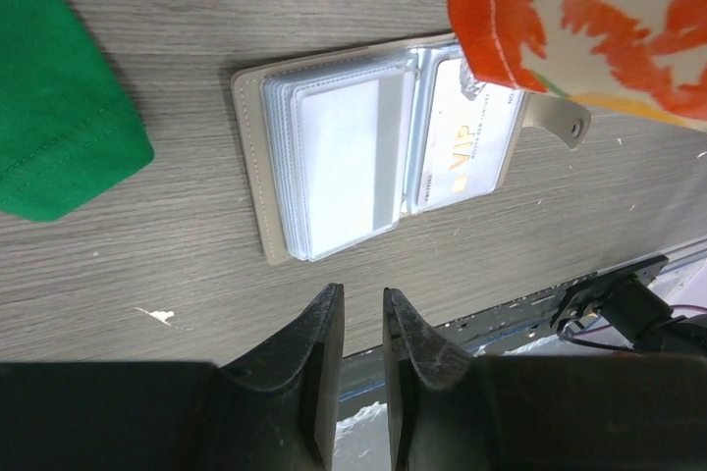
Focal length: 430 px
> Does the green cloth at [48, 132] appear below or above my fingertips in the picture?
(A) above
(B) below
A
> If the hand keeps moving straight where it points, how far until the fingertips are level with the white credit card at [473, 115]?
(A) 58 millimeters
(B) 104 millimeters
B
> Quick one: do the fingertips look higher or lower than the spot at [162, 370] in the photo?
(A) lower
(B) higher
B
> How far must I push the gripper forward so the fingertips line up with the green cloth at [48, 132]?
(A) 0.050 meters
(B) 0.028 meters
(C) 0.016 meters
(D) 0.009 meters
B
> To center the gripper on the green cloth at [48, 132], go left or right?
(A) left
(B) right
A
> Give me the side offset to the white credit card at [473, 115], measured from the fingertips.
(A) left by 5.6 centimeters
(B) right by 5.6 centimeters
B
